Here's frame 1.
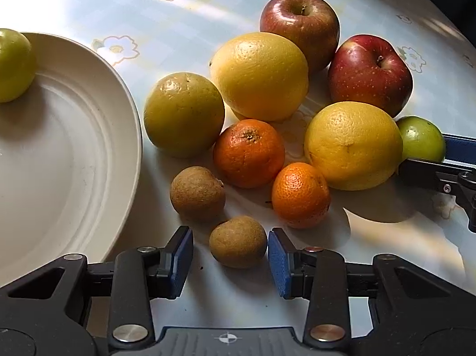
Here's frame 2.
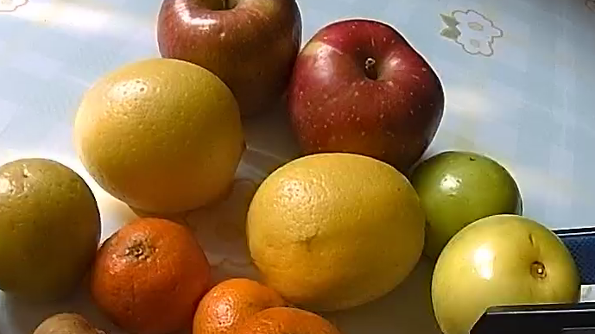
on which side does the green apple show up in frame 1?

left

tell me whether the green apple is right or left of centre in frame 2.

right

